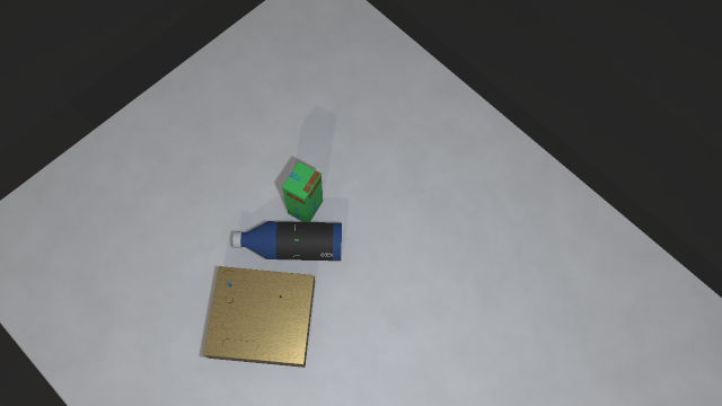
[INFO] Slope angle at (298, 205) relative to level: 90 deg
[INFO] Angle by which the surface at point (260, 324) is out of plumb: 90 deg
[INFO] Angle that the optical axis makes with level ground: 69 deg
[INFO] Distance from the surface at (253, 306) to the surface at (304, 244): 13.5 cm
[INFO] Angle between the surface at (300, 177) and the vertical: 90 deg
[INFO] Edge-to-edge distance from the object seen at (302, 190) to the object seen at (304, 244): 0.7 cm
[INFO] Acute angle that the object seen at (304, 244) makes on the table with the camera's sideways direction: 1 deg
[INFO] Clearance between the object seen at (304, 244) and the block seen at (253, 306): 2.5 cm
